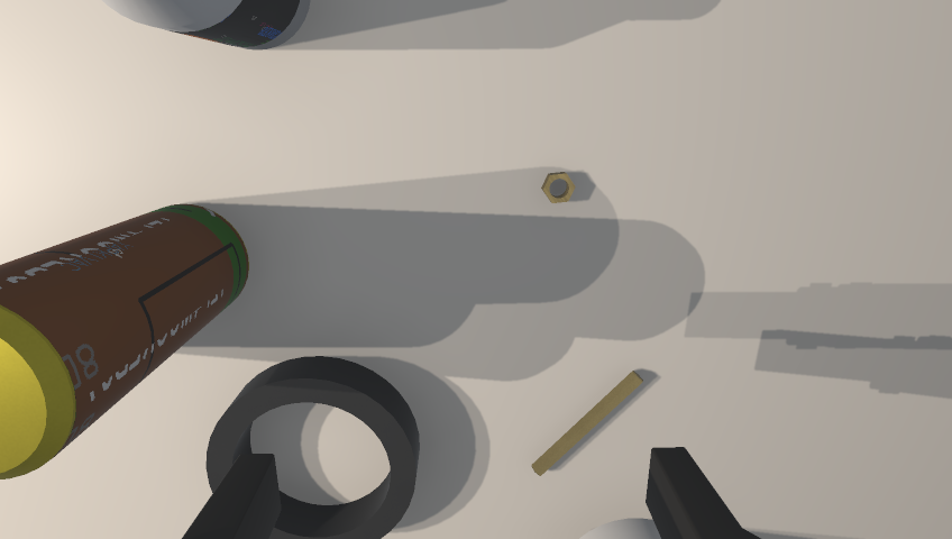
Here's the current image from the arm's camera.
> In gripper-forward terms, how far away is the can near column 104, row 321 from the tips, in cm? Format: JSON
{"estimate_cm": 1.8}
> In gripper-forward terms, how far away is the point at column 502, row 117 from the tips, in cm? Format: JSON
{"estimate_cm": 12.8}
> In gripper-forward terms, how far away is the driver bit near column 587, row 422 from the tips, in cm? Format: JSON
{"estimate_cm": 11.5}
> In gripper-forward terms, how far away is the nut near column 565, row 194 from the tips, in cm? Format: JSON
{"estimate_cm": 12.1}
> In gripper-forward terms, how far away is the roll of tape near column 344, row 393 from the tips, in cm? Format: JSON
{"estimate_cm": 10.0}
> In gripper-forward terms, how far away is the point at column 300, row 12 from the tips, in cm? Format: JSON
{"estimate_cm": 12.0}
